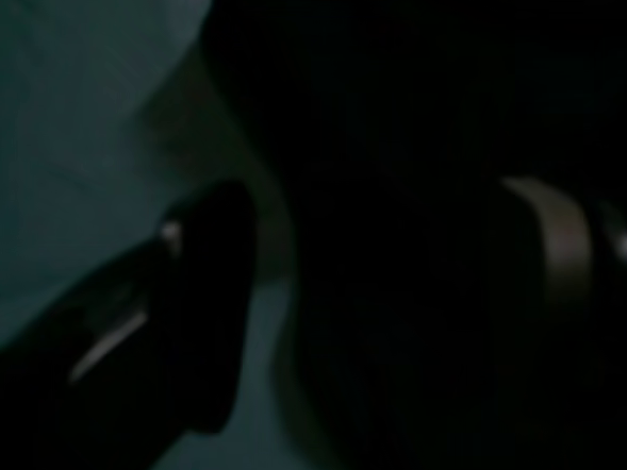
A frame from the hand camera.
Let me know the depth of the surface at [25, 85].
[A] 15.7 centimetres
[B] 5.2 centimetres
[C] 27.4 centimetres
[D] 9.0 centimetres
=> C
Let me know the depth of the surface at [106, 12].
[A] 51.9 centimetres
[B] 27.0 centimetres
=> B
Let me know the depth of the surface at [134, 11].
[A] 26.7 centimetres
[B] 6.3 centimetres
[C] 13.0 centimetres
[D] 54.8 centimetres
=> A
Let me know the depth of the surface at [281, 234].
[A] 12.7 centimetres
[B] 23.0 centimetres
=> B
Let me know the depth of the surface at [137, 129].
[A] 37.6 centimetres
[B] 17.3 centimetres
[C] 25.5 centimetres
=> C
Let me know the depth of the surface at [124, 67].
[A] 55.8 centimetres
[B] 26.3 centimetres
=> B
